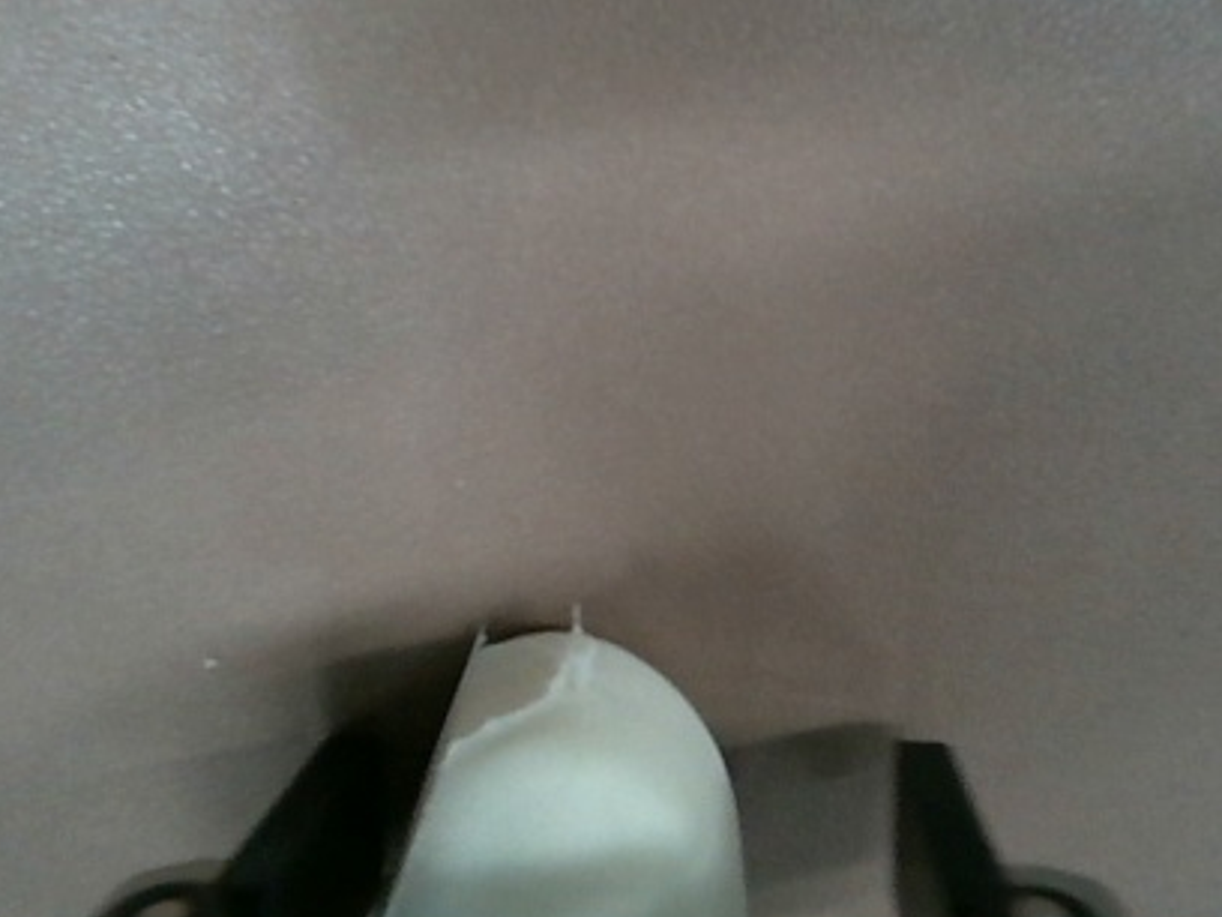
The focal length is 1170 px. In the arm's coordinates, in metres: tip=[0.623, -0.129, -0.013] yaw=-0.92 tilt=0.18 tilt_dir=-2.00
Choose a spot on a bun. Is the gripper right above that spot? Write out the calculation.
Bun: at (585, 891)
Going straight down, the gripper lands at: (637, 832)
Offset right in the image ~ -0.005 m
Offset up in the image ~ 0.024 m, ignoring height (the point only appears below the landing spot because of the viewpoint)
Image right, in the arm's axes = (cos(yaw), sin(yaw)) = (cos(-0.92), sin(-0.92)) = (0.606, -0.796)
Image up, in the arm's axes = (-sin(yaw), cos(yaw)) = (0.796, 0.606)
Move = offset right * image right + offset up * image up = -0.005 * (0.606, -0.796) + 0.024 * (0.796, 0.606) = (0.016, 0.019) m
New position = tip + move = (0.623, -0.129) + (0.016, 0.019) = (0.639, -0.110) m
Length of the move = sqrt(0.016**2 + 0.019**2) = 0.025 m
Lined up (within 0.02 m)? 0.025 >= 0.02, so no
